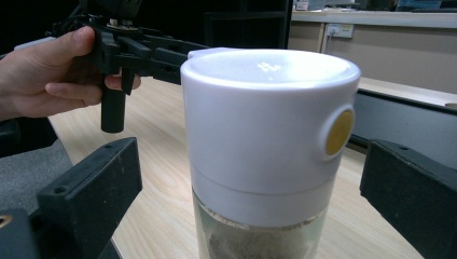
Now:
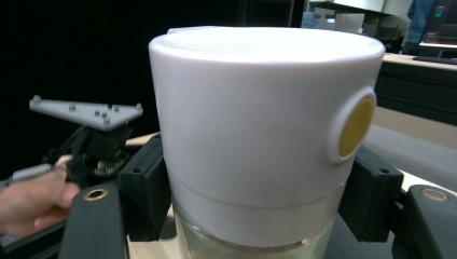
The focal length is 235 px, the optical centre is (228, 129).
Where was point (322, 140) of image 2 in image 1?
moved
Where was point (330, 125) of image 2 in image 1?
moved
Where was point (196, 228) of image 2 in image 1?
moved
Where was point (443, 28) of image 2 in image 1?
out of view
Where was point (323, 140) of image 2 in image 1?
moved
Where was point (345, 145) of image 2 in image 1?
on the gripper
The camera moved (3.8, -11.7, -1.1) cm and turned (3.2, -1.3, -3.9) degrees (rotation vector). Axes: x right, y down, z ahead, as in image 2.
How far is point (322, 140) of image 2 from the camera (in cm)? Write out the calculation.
Same point in image 1: it moved, so can't triangulate
Depth by eye ≈ 5.4 cm
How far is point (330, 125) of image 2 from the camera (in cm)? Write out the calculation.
Same point in image 1: it moved, so can't triangulate
Depth by eye ≈ 5.3 cm
